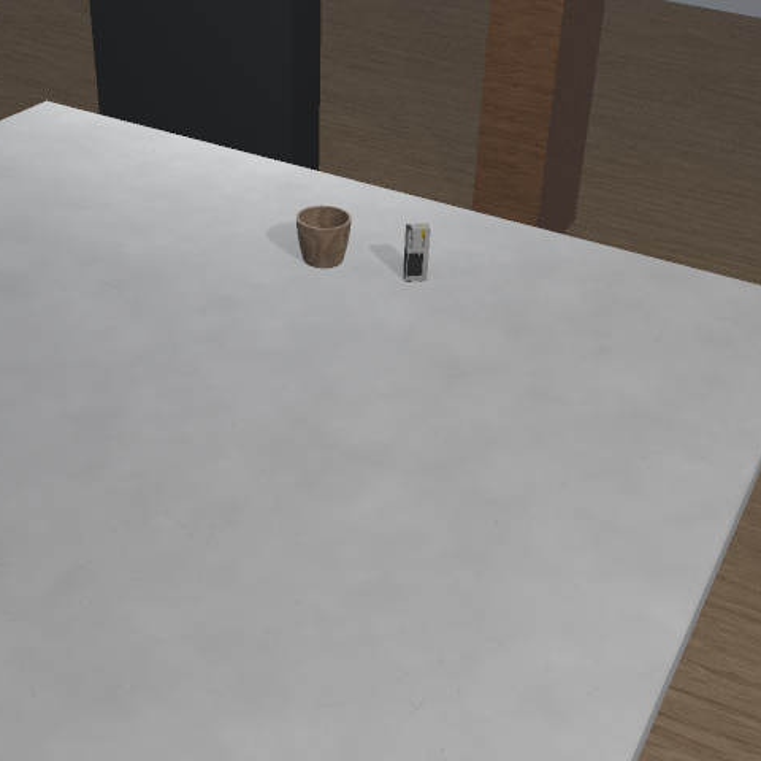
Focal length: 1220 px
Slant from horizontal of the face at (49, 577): 0°
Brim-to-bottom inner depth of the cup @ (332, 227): 0.036 metres
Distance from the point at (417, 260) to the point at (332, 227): 0.094 metres
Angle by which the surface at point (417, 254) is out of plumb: 0°
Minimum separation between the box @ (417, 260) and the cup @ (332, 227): 0.053 metres
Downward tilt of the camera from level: 33°
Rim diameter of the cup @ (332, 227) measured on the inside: 0.044 metres
